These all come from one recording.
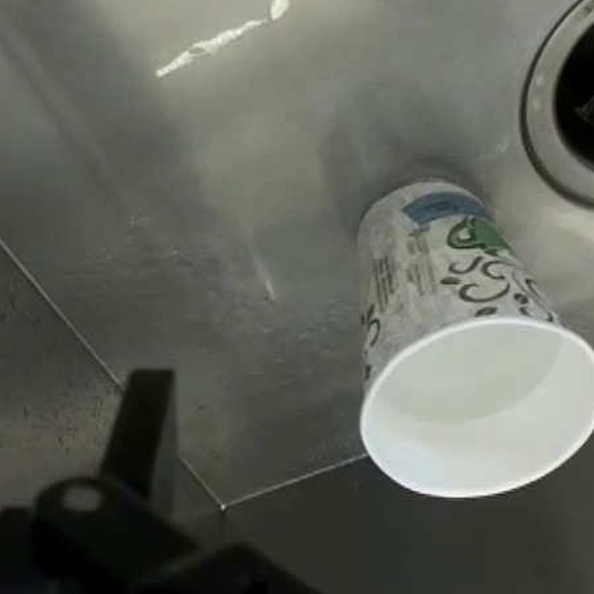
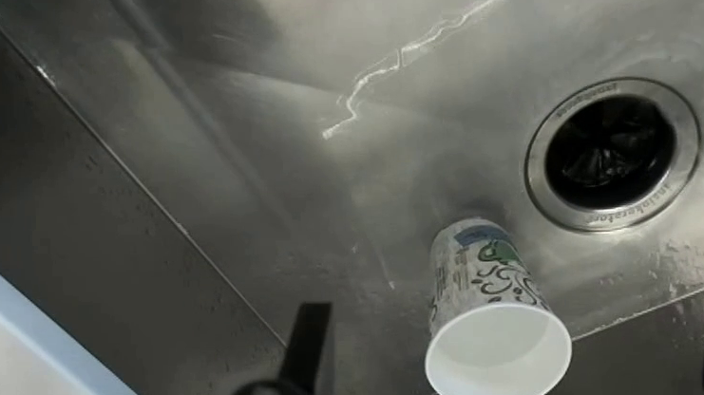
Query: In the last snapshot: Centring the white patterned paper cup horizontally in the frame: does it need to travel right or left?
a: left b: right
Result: a: left
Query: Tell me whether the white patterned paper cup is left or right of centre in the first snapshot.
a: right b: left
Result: a: right
